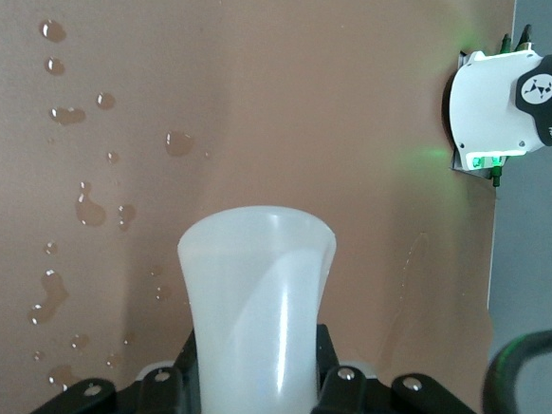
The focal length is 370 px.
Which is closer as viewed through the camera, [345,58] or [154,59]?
[154,59]

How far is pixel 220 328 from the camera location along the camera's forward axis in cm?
13.6

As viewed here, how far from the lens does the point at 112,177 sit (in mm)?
256

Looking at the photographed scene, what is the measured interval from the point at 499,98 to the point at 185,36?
0.424 m

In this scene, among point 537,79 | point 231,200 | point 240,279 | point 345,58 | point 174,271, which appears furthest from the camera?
point 537,79

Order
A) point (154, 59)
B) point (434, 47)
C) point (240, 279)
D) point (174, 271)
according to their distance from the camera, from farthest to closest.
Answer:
point (434, 47)
point (174, 271)
point (154, 59)
point (240, 279)

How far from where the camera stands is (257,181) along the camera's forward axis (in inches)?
13.14

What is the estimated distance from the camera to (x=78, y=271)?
0.246 meters

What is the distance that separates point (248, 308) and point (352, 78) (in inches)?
13.41

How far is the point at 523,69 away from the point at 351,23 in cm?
26.3

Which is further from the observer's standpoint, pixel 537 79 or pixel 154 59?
pixel 537 79

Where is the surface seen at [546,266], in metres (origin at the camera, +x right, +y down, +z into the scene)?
(0.835, 0.183, 1.099)

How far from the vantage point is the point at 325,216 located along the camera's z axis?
393 millimetres

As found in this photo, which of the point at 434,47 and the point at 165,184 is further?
the point at 434,47

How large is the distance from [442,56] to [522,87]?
119mm

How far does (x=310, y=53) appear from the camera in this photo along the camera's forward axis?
36.5 centimetres

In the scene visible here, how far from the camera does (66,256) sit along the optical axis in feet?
0.793

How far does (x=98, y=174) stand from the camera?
25.0cm

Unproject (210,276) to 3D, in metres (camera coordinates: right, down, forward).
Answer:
(-0.025, 0.026, 0.140)

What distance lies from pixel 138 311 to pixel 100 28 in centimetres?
19.9

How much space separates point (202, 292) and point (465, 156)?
1.714ft

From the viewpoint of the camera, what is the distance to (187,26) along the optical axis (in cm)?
28.3

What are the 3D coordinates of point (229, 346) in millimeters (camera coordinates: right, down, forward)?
(-17, 50, 133)
